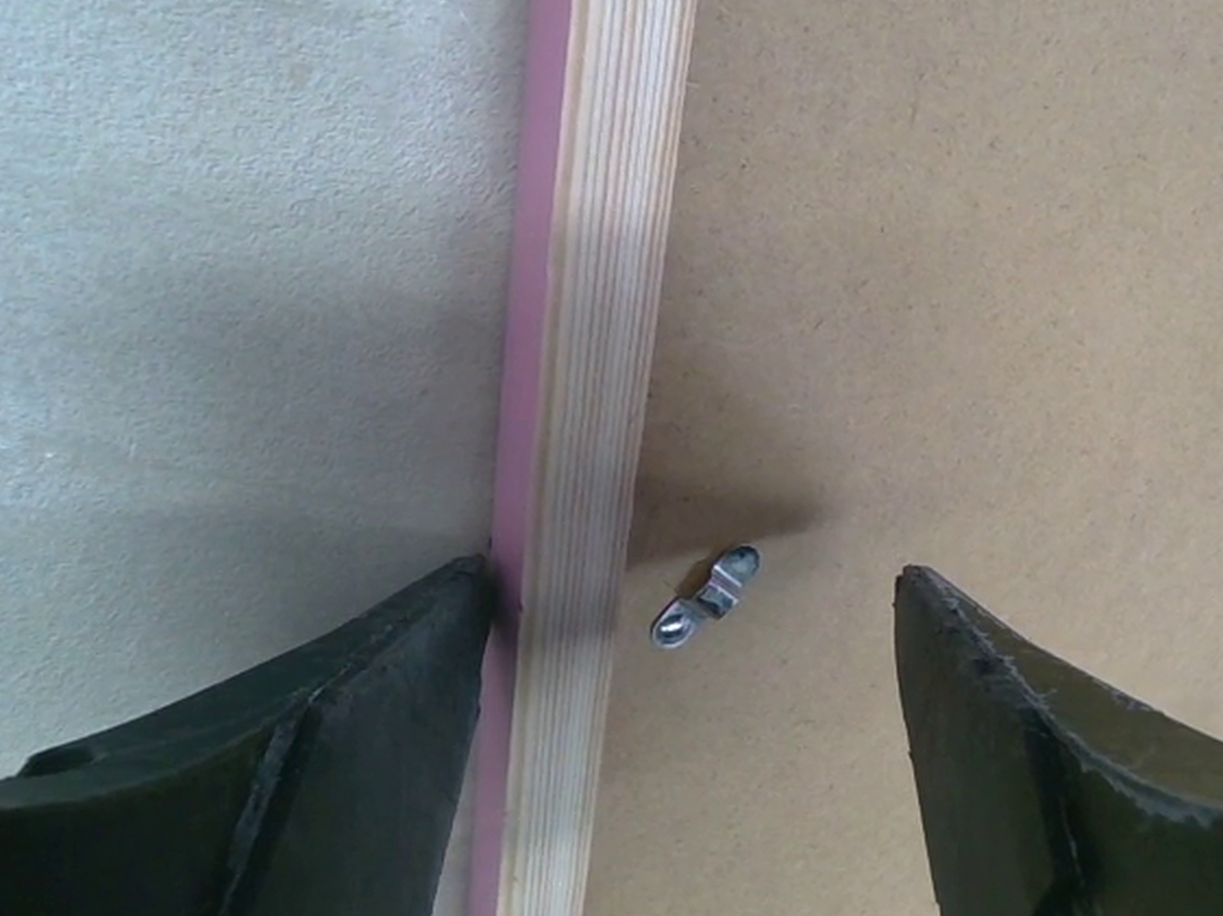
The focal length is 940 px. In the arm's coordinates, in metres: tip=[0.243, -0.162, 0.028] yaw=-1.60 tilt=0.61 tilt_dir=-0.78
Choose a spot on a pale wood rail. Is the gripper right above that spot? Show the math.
Pale wood rail: pixel (601, 333)
Where the gripper would land: (668, 553)
Gap right in the image ≈ -0.013 m
Gap up in the image ≈ 0.043 m
Image right, in the arm's axes = (cos(yaw), sin(yaw)) = (cos(-1.60), sin(-1.60)) = (-0.029, -1.000)
Image up, in the arm's axes = (-sin(yaw), cos(yaw)) = (1.000, -0.029)
Move = gap right * image right + gap up * image up = -0.013 * (-0.029, -1.000) + 0.043 * (1.000, -0.029) = (0.043, 0.012) m
Target = tip + move = (0.243, -0.162) + (0.043, 0.012) = (0.286, -0.150) m
Length of the move = sqrt(0.043^2 + 0.012^2) = 0.045 m
Lined up (within 0.02 m)? 0.045 >= 0.02, so no
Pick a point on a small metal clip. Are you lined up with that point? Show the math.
Small metal clip: pixel (703, 601)
Where the gripper would land: (668, 553)
Gap right in the image ≈ 0.006 m
Gap up in the image ≈ -0.011 m
Image right, in the arm's axes = (cos(yaw), sin(yaw)) = (cos(-1.60), sin(-1.60)) = (-0.029, -1.000)
Image up, in the arm's axes = (-sin(yaw), cos(yaw)) = (1.000, -0.029)
Move = gap right * image right + gap up * image up = 0.006 * (-0.029, -1.000) + (-0.011) * (1.000, -0.029) = (-0.011, -0.006) m
Target = tip + move = (0.243, -0.162) + (-0.011, -0.006) = (0.232, -0.168) m
Length of the move = sqrt((-0.011)^2 + (-0.006)^2) = 0.013 m
Lined up (within 0.02 m)? 0.013 < 0.02, so yes
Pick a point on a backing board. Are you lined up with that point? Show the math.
Backing board: pixel (1110, 333)
Where the gripper would land: (668, 553)
Gap right in the image ≈ 0.092 m
Gap up in the image ≈ 0.027 m
Image right, in the arm's axes = (cos(yaw), sin(yaw)) = (cos(-1.60), sin(-1.60)) = (-0.029, -1.000)
Image up, in the arm's axes = (-sin(yaw), cos(yaw)) = (1.000, -0.029)
Move = gap right * image right + gap up * image up = 0.092 * (-0.029, -1.000) + 0.027 * (1.000, -0.029) = (0.024, -0.093) m
Target = tip + move = (0.243, -0.162) + (0.024, -0.093) = (0.267, -0.255) m
Length of the move = sqrt(0.024^2 + (-0.093)^2) = 0.096 m
Lined up (within 0.02 m)? 0.096 >= 0.02, so no
